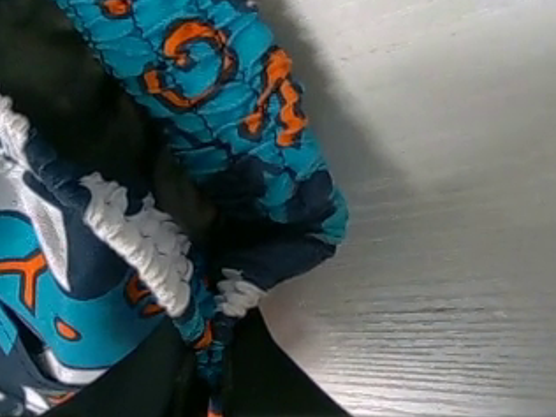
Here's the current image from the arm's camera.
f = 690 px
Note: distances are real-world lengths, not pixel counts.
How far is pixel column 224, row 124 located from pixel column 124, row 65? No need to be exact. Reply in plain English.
They're about 2 centimeters apart.

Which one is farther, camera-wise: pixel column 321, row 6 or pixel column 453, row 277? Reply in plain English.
Pixel column 453, row 277 is further away.

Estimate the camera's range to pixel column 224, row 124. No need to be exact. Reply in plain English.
Somewhere near 11 centimeters.

